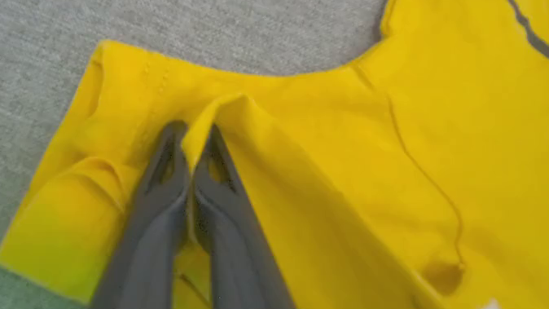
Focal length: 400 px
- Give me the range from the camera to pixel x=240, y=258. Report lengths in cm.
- About 7.0 centimetres.
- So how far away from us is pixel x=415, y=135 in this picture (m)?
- About 0.126 metres.
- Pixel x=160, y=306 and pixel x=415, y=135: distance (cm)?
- About 9.0 centimetres.
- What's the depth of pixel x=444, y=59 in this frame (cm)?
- About 13.5 centimetres.
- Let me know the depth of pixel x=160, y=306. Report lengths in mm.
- About 63 millimetres.
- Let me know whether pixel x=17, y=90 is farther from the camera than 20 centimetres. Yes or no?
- No.
